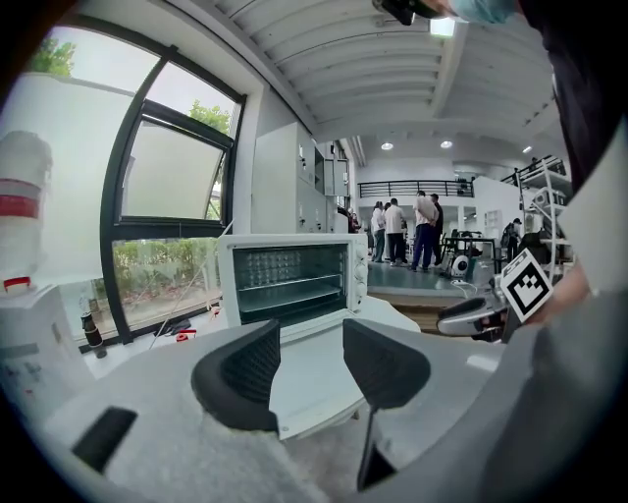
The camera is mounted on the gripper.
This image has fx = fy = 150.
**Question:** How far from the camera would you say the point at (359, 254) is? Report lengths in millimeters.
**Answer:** 442 mm.

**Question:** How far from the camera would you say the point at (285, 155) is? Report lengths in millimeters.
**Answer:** 946 mm.

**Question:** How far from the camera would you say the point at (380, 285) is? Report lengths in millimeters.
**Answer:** 2041 mm.

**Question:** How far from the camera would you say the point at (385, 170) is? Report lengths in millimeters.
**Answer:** 5497 mm.

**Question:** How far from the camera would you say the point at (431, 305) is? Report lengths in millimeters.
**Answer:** 1416 mm.

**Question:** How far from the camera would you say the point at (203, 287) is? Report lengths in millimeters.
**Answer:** 1098 mm.

